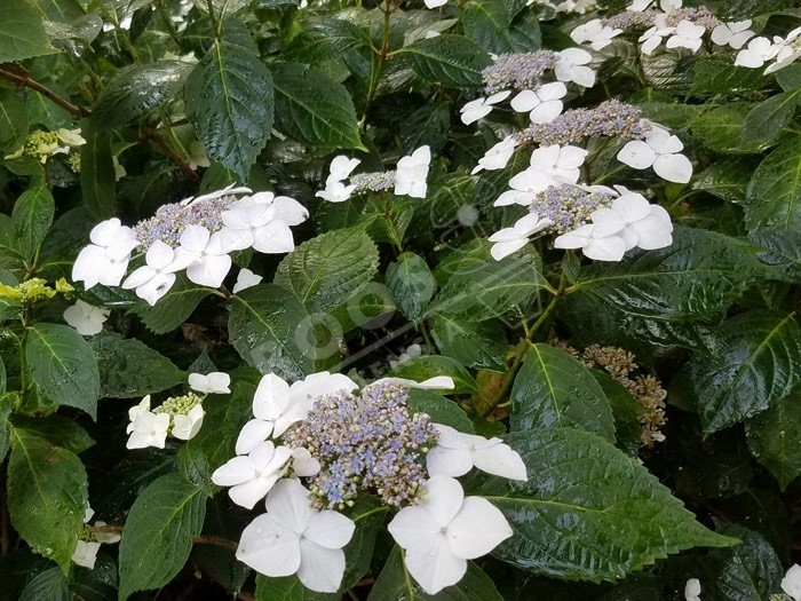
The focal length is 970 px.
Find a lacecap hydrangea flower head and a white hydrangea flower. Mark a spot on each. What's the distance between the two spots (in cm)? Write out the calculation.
Lacecap hydrangea flower head: pixel (351, 466), depth ~ 50.1 cm
White hydrangea flower: pixel (446, 534), depth ~ 48.4 cm
Offset across the image ~ 5.7 cm
Depth offset = 50.1 - 48.4 = 1.7 cm
Distance = sqrt(offset across the image**2 + depth offset**2) = sqrt(5.7**2 + 1.7**2) = 5.9 cm
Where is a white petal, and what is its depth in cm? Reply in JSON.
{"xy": [477, 529], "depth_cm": 48.1}
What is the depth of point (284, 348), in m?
0.644
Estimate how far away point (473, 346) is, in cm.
70.1
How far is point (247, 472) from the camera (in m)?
0.515
